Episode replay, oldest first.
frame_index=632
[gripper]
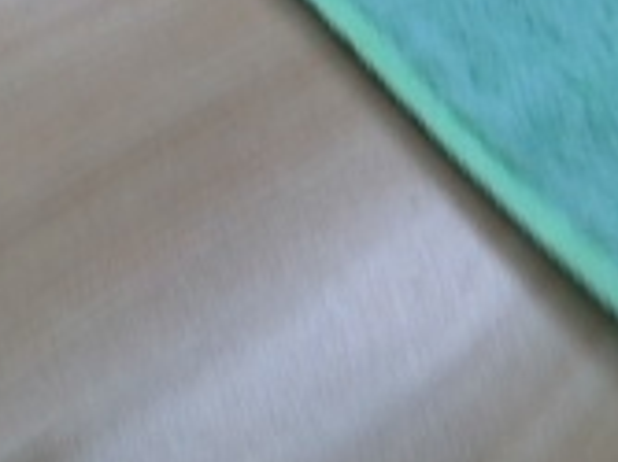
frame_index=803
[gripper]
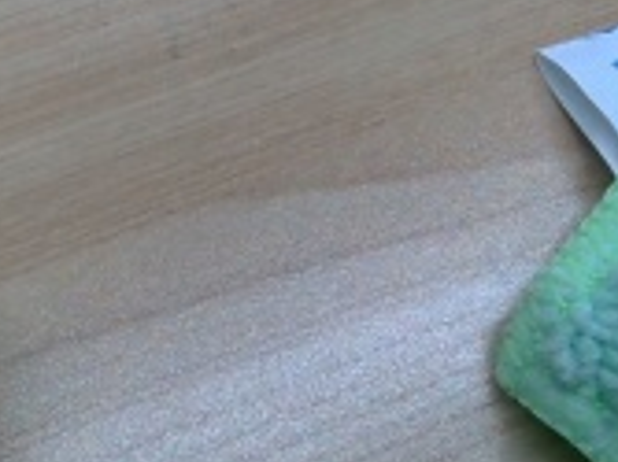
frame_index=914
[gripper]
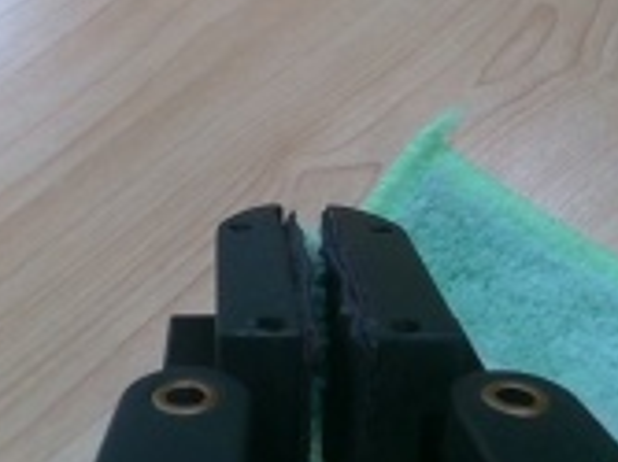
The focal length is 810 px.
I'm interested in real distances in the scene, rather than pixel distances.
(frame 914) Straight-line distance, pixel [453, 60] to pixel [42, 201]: 11.2 cm.
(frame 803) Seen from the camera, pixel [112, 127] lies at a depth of 11.2 cm.
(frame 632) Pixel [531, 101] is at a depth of 15.4 cm.
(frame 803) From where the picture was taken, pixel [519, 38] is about 12.5 cm away.
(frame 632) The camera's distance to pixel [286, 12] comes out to 16.2 cm.
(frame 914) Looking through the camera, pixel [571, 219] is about 19.3 cm away.
